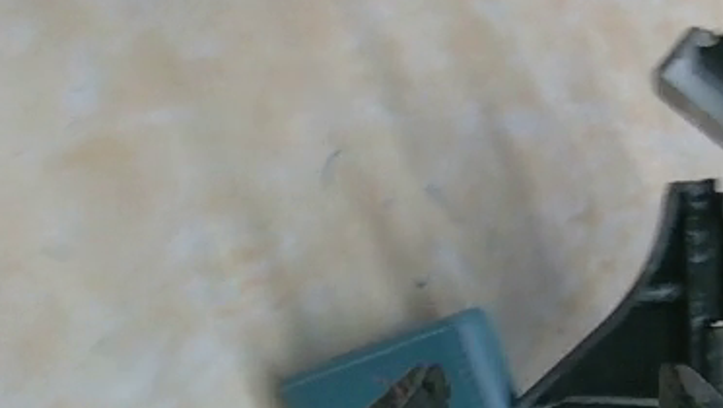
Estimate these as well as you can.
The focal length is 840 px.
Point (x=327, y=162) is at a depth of 339 mm.
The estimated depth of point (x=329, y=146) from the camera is 341 mm.
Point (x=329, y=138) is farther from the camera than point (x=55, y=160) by 56 mm.
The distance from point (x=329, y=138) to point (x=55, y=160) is 99 mm.
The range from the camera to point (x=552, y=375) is 296 mm.
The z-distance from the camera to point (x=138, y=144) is 303 mm.
